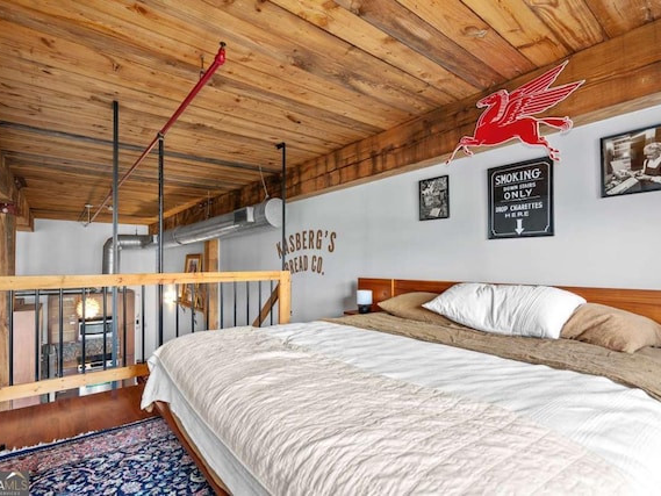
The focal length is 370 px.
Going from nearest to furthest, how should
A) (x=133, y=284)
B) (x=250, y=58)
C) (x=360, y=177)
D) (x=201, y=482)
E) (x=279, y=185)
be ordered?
(x=201, y=482) < (x=250, y=58) < (x=133, y=284) < (x=360, y=177) < (x=279, y=185)

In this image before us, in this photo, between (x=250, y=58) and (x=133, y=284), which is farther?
(x=133, y=284)

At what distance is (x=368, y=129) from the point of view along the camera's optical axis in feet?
10.3

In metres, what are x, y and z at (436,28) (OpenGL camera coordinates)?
(0.52, 1.08, -1.80)

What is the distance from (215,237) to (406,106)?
3252 millimetres

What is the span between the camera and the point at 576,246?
2.19 m

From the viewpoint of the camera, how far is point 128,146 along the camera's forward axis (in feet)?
10.9

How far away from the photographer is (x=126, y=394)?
8.70 feet

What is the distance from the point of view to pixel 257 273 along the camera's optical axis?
10.2 feet

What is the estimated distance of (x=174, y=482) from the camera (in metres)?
1.64

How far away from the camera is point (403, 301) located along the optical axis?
8.93 feet

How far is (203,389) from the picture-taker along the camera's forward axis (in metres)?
1.32

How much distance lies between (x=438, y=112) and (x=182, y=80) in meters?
1.79

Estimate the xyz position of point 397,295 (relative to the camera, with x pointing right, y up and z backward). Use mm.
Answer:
(571, -404, -3108)

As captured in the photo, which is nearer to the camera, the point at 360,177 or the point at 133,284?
the point at 133,284

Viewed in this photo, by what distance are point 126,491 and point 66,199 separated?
208 inches

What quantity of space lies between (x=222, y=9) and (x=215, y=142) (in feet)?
6.02

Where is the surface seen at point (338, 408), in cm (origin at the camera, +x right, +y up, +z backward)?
(2, -43, -98)

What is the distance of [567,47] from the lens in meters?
2.02

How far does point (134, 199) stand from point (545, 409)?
606cm

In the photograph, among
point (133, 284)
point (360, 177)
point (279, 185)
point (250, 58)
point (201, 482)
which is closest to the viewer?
point (201, 482)

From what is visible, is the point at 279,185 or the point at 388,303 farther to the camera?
the point at 279,185

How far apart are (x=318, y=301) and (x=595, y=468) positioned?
344 centimetres
